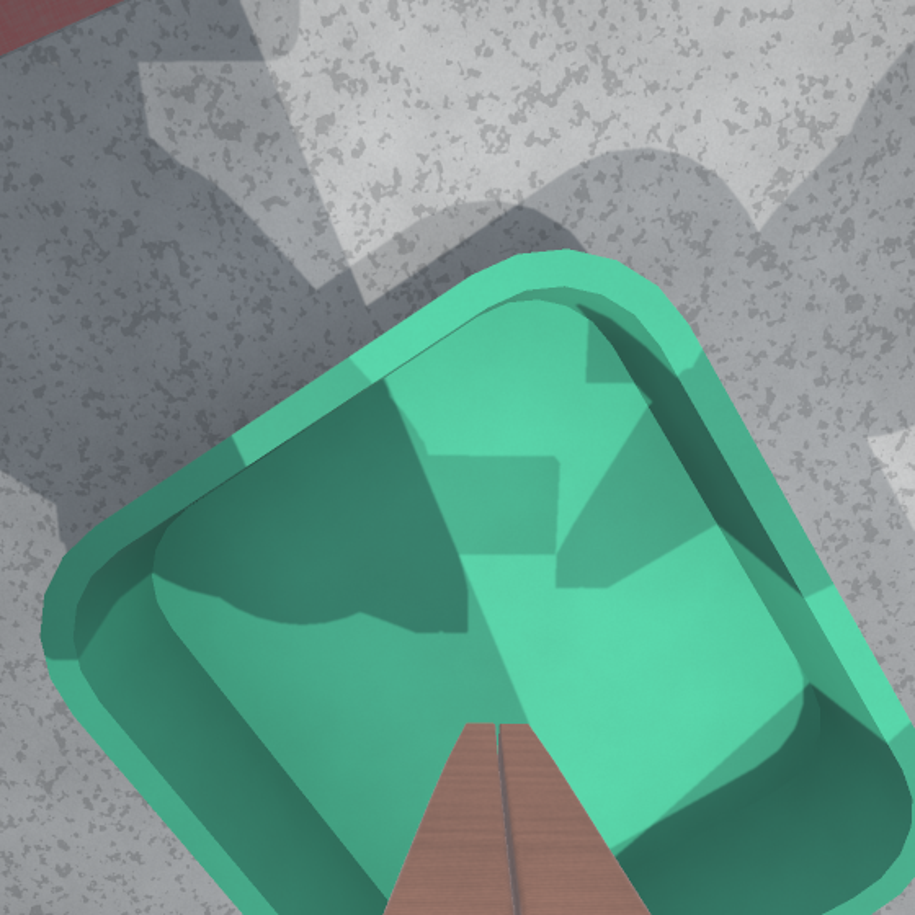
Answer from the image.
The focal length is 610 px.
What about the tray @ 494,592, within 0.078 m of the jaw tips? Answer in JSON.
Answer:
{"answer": true}
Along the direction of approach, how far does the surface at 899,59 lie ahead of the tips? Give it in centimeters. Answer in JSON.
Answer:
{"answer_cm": 4.7}
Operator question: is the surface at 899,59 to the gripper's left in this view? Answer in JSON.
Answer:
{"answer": false}
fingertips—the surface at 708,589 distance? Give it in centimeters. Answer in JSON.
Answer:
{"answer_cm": 8.3}
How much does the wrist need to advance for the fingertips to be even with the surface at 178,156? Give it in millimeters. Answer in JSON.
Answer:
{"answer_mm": 42}
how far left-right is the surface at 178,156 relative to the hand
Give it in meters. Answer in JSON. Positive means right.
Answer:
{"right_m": -0.086}
